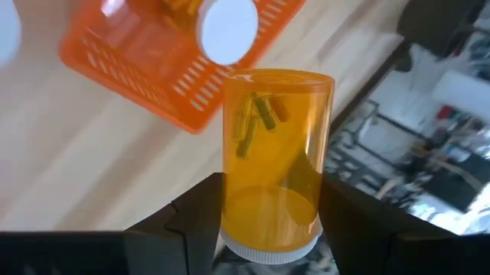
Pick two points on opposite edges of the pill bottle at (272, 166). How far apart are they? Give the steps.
Actual span ~ 3.6 cm
Edges: (223, 162), (322, 170)
Span in the image = sqrt((322 - 223)**2 + (170 - 162)**2) = 99 px
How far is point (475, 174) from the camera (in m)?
2.598
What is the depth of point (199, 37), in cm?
14.6
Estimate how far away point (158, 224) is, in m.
0.061
